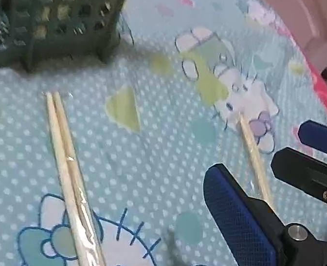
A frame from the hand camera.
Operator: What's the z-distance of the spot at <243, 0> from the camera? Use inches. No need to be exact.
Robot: 16 inches
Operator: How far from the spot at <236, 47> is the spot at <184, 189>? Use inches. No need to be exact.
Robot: 7 inches
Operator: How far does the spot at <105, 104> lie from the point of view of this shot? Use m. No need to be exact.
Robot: 0.19 metres
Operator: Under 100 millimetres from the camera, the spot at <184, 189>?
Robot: no
